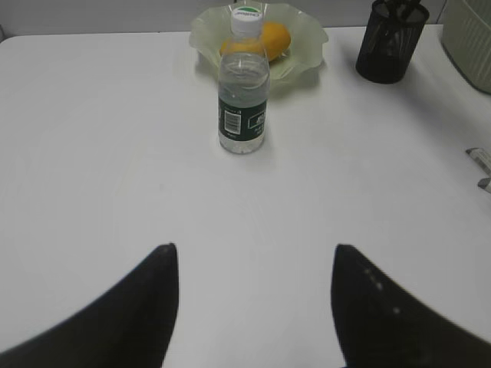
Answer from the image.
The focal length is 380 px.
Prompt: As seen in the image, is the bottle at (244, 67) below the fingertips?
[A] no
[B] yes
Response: A

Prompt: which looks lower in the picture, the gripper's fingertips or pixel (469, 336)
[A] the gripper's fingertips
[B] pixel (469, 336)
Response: B

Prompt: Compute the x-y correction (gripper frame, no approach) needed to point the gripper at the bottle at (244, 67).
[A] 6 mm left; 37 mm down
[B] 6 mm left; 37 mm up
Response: B

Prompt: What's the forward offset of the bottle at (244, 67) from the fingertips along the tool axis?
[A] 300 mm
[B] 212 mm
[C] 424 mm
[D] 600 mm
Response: A

